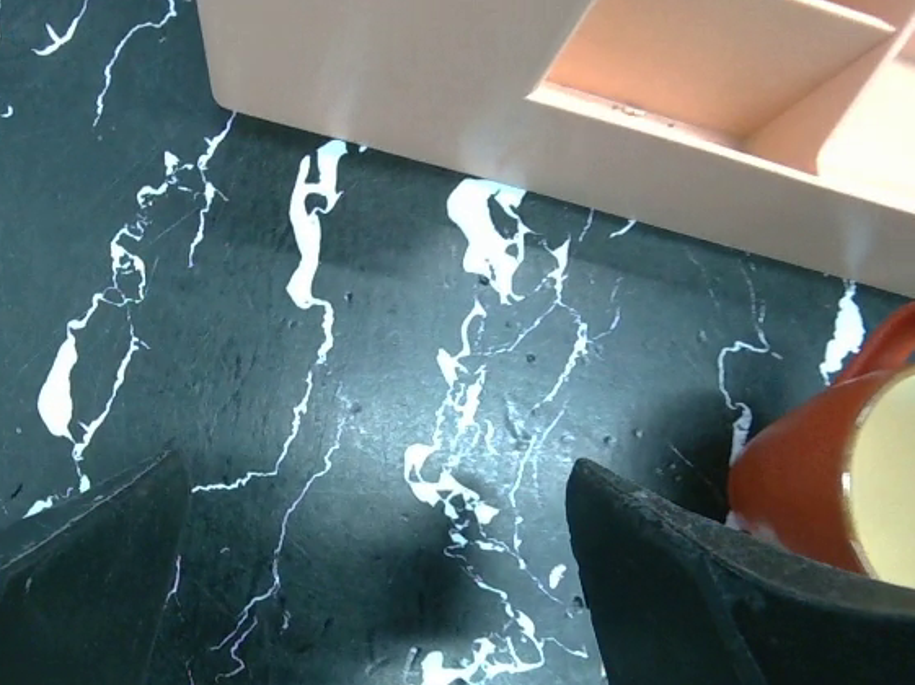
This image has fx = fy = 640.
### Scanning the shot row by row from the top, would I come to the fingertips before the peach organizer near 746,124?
No.

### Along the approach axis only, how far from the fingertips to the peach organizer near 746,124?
I'd say 4.0 in.

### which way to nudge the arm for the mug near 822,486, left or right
Confirmed: right.

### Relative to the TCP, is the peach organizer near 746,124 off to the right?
Yes

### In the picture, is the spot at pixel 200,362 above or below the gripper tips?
The spot at pixel 200,362 appears above the gripper tips in the picture.

